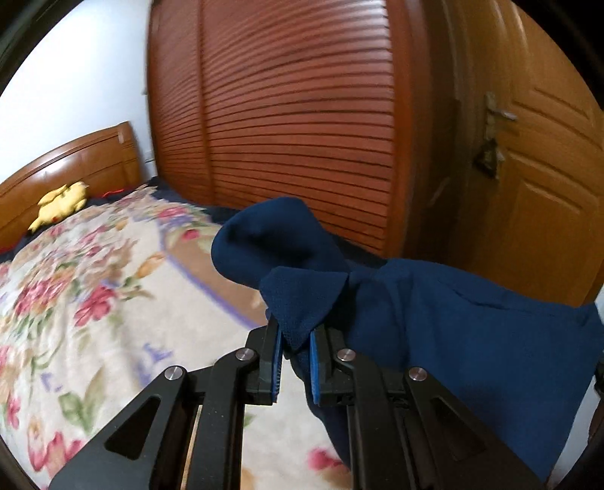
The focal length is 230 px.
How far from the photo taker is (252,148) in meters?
0.56

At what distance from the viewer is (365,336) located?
116mm

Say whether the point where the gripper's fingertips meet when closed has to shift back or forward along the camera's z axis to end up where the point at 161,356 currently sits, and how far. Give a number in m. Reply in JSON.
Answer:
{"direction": "forward", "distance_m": 0.155}

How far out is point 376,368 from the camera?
0.07 meters

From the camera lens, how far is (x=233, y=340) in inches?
11.91

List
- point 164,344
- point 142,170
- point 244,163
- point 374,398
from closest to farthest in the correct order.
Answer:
point 374,398, point 164,344, point 244,163, point 142,170

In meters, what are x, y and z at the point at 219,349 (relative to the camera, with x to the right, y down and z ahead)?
(-0.107, 0.134, 0.293)

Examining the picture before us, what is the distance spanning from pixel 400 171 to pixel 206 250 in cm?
39.0

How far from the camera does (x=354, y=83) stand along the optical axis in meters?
0.31

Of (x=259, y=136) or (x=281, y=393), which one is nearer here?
(x=281, y=393)

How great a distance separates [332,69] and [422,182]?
0.27 meters

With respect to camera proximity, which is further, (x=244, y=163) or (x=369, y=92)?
(x=244, y=163)

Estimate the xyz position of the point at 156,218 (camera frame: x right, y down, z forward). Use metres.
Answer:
(-0.407, -0.102, 0.589)

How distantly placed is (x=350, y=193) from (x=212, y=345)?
0.36m

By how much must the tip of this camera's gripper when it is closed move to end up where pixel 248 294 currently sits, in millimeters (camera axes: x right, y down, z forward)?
(-74, 30, 226)

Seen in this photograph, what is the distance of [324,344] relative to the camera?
0.08 m

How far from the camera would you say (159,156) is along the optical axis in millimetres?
1143

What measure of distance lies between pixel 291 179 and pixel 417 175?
0.928 feet

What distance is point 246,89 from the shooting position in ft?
1.58

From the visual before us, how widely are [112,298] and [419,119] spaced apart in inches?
26.75

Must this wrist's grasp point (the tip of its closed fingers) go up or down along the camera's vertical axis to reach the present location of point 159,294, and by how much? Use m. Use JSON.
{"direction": "down", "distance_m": 0.046}

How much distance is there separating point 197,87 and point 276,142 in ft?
1.51

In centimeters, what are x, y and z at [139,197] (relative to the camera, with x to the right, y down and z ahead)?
(-82.2, -29.1, 99.8)

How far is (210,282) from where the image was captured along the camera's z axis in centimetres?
38.6

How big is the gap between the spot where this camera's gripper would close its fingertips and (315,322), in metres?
0.03

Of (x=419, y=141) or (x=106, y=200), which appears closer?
(x=419, y=141)

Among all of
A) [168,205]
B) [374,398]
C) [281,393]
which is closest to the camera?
[374,398]
